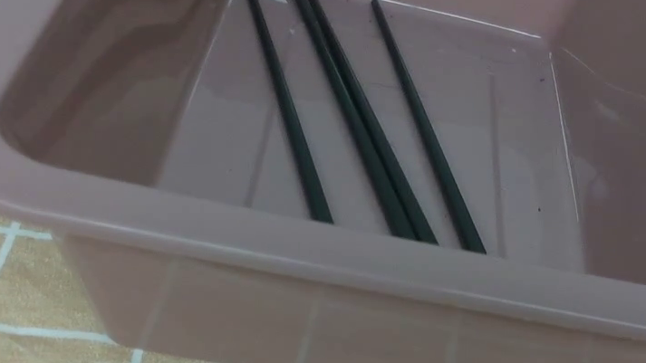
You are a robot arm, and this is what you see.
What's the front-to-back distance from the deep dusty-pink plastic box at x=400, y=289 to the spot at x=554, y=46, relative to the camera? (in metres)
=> 0.264
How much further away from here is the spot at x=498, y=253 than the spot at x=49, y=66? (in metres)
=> 0.093
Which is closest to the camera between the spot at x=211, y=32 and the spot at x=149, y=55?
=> spot at x=149, y=55
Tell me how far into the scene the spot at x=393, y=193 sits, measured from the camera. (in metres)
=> 0.333
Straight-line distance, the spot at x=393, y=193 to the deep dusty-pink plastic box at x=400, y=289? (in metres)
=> 0.154
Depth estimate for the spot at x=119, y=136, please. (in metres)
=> 0.280
